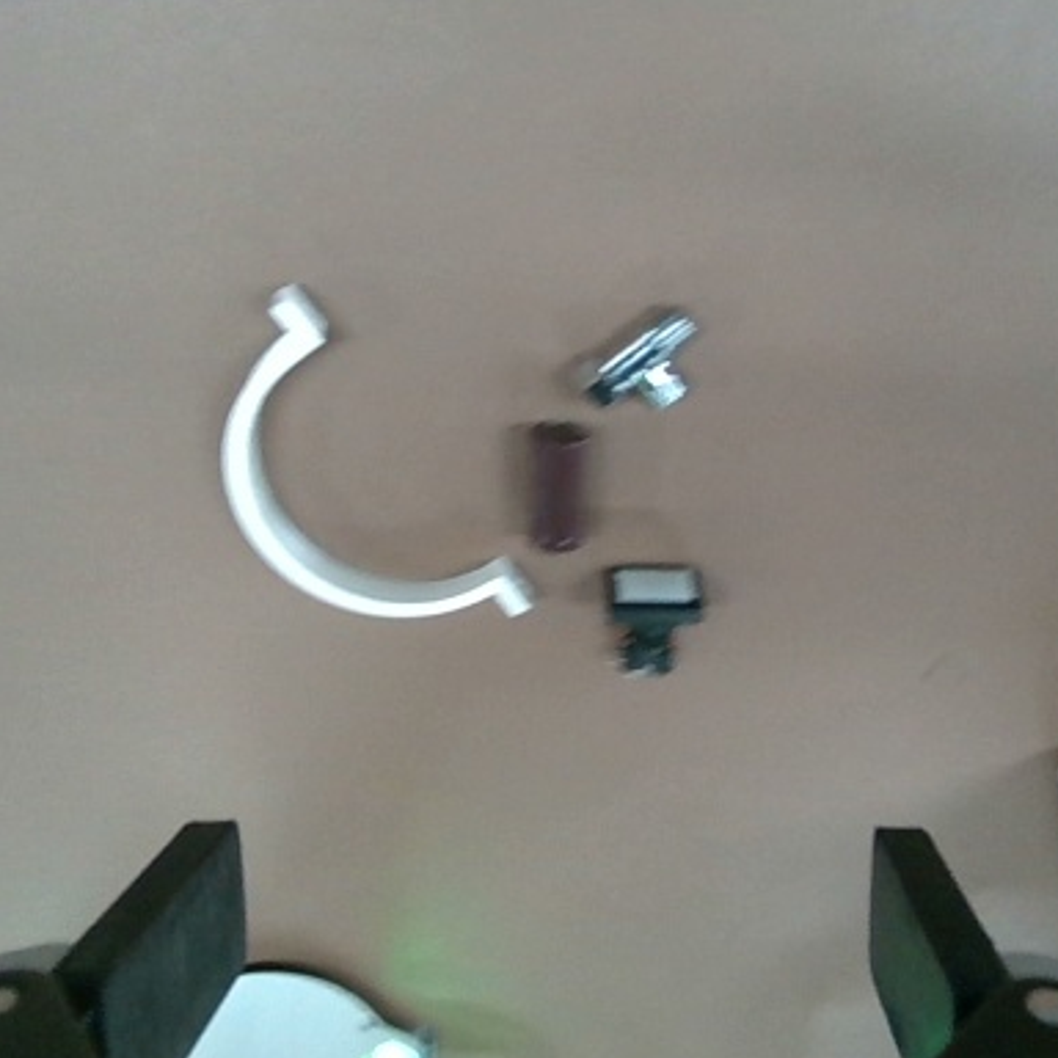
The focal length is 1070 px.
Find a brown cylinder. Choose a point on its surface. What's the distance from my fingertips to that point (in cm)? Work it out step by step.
Where the fingertips would meet: pixel (555, 886), depth ≈ 16.4 cm
Brown cylinder: pixel (555, 442), depth ≈ 52.0 cm
Ahead = object depth - fingertip depth = 52.0 - 16.4 = 35.6 cm
Right of the fingertips ≈ -2.3 cm
Down from the fingertips ≈ -8.2 cm
Total distance = √(ahead² + right² + down²) = √(35.6² + (-2.3)² + (-8.2)²) = 36.6 cm
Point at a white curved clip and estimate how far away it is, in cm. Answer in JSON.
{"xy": [293, 555], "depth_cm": 54.2}
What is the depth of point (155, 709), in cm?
59.4
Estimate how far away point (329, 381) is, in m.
0.52
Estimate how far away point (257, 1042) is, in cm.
64.3
